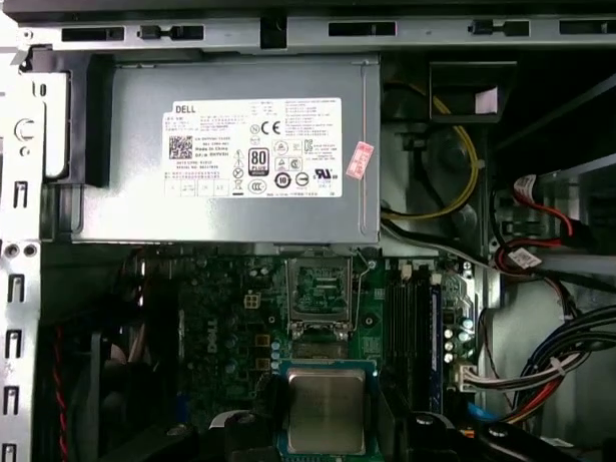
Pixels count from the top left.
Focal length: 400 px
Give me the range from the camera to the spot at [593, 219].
Roughly 305 mm from the viewpoint.

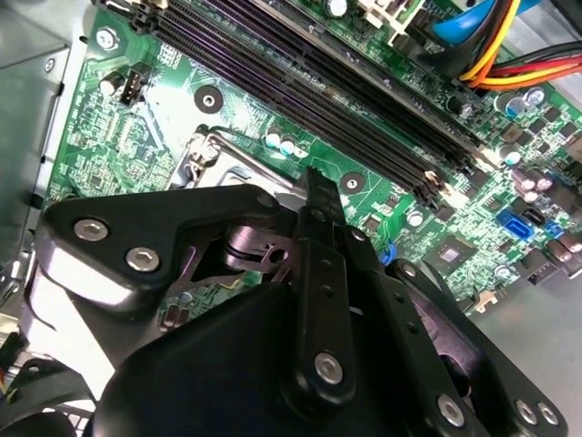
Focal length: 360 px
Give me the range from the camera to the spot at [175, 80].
Roughly 147 mm from the viewpoint.

